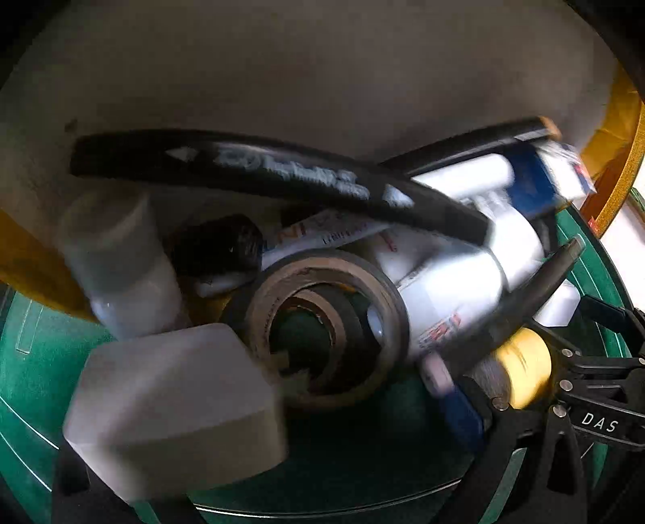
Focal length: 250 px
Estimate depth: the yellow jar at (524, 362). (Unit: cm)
7.6
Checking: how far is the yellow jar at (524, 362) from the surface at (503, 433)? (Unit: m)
0.034
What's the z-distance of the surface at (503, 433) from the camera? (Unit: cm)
6.0
